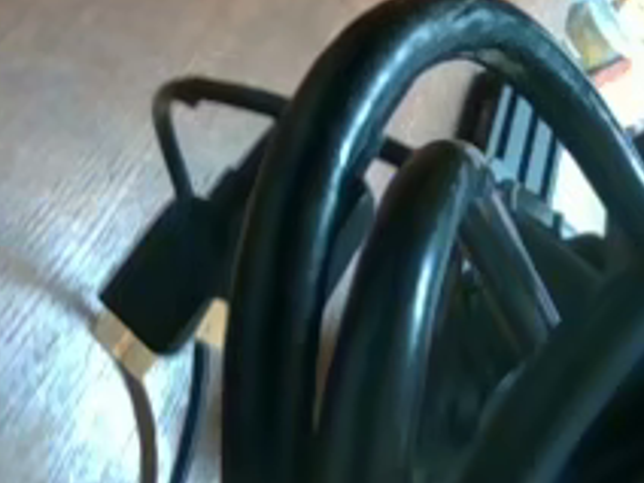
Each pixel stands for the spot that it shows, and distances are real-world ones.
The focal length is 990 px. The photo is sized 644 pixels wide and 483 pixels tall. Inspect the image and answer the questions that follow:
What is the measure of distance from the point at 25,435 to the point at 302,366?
0.776 feet

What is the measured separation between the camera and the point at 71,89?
1.167 ft

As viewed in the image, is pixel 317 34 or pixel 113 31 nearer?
pixel 113 31

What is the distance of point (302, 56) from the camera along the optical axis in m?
0.460

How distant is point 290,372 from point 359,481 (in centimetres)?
1.2

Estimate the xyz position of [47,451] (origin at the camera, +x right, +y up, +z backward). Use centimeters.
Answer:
(-8.2, -6.3, -29.9)

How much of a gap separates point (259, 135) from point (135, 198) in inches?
3.13

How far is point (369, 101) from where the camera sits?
0.084 m

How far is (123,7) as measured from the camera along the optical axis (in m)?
0.387

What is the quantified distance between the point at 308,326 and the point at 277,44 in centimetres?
38.1

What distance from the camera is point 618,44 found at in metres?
2.317

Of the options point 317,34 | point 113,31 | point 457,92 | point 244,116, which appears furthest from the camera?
point 457,92

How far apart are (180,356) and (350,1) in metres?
0.236

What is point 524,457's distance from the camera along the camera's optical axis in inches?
3.02

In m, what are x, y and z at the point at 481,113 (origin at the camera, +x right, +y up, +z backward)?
(0.092, 0.072, -0.566)

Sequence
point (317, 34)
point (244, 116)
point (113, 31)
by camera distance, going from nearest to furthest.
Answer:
point (113, 31) < point (244, 116) < point (317, 34)

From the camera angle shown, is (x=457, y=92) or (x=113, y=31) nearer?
(x=113, y=31)

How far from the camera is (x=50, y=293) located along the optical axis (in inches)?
12.58

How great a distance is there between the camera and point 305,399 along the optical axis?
0.264 feet

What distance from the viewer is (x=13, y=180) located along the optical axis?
32.4 centimetres

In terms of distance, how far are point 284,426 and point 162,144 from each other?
0.306m

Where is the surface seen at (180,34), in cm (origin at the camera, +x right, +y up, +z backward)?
(-5.6, 8.2, -40.6)
